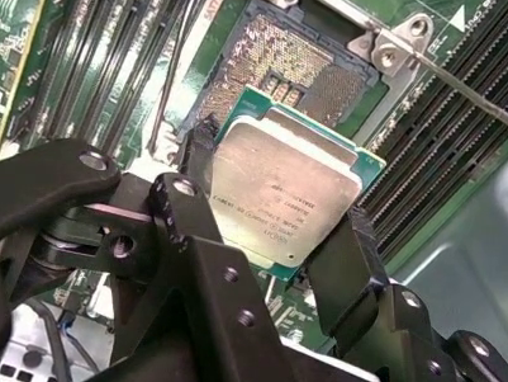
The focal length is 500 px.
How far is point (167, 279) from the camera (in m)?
0.094
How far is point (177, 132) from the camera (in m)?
0.188
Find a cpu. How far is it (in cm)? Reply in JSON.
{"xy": [288, 193], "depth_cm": 14.7}
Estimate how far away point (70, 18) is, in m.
0.163
